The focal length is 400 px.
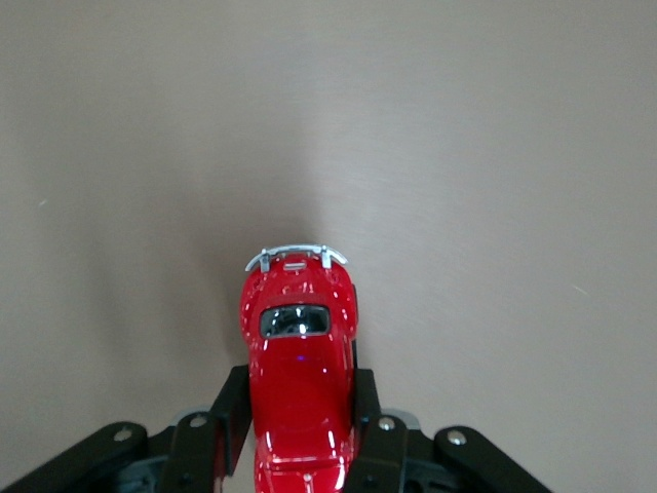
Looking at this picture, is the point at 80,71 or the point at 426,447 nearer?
the point at 426,447

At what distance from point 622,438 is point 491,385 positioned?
8.4 cm

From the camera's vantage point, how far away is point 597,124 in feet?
0.667

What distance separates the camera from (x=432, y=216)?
20.0 centimetres

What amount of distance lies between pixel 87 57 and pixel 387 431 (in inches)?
7.90

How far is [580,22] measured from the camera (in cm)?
19.8

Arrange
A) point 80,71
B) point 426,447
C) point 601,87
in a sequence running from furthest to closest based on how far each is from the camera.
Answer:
1. point 601,87
2. point 80,71
3. point 426,447

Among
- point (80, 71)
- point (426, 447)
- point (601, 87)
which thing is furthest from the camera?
point (601, 87)

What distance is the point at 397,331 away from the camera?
20.3 centimetres

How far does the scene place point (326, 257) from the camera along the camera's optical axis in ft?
0.524

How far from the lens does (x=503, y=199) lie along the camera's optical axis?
202 millimetres

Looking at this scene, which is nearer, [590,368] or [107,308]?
[107,308]

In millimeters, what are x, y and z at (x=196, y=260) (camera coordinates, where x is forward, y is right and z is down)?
(191, -65, 6)

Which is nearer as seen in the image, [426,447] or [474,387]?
[426,447]

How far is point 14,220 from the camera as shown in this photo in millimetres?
183

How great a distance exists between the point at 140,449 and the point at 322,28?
0.607ft

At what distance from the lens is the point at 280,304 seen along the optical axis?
137 millimetres

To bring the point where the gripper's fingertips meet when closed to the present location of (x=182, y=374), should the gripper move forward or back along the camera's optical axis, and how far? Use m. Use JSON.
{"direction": "forward", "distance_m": 0.031}

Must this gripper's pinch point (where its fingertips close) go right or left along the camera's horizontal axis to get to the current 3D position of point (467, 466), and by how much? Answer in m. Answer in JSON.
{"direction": "right", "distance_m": 0.044}

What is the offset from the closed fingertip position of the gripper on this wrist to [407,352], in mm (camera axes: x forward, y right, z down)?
(40, 50, -6)

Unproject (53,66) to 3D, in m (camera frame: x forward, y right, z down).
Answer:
(0.179, -0.126, -0.083)

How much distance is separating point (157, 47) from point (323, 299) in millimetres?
141

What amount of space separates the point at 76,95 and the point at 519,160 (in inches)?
8.50

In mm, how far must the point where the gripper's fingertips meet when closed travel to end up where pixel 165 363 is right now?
76

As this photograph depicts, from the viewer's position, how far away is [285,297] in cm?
13.9

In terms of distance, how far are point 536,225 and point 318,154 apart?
118 millimetres

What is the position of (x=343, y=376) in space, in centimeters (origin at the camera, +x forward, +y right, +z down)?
(13.5, 0.4, 4.4)
